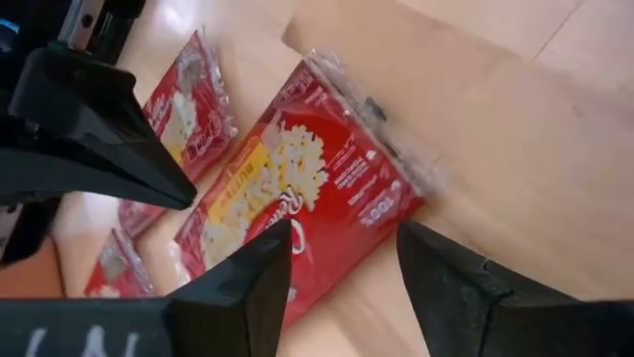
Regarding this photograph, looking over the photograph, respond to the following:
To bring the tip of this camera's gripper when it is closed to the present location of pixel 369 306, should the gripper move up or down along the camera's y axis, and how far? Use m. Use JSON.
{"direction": "down", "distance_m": 0.038}

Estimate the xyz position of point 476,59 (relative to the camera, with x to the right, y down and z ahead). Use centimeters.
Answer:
(6.6, -5.1, 13.5)

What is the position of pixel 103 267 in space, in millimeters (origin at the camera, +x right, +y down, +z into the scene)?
(-193, 76, 284)

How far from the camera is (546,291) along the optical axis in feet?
0.20

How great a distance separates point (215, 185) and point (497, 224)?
15.8cm

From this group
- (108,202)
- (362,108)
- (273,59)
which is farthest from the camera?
(108,202)

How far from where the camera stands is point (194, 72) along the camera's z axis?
0.775 ft

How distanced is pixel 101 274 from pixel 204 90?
0.641 ft

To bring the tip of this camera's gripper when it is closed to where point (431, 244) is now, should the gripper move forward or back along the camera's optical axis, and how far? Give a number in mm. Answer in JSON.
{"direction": "back", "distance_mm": 25}

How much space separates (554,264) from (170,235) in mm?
249

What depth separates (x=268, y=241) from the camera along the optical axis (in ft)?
0.29

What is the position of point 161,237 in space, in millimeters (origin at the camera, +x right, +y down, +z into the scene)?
(-132, 47, 267)

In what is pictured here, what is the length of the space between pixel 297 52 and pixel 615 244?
0.591 feet

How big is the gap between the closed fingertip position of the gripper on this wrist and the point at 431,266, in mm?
32

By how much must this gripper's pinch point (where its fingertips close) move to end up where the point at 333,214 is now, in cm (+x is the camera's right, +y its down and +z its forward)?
(-0.4, -0.5, 3.2)

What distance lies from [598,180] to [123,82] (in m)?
0.21

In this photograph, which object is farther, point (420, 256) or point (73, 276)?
point (73, 276)

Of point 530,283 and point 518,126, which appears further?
point 518,126

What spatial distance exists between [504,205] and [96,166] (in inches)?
6.76

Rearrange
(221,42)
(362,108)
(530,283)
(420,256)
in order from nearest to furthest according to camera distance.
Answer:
(530,283) < (420,256) < (362,108) < (221,42)

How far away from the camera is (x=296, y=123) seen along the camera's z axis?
164 mm

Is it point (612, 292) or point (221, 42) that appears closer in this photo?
point (612, 292)

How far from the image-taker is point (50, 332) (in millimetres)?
36

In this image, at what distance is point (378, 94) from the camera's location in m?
0.16

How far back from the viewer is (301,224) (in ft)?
0.50

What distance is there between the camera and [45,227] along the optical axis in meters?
0.43

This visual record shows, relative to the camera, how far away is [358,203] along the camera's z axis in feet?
0.44
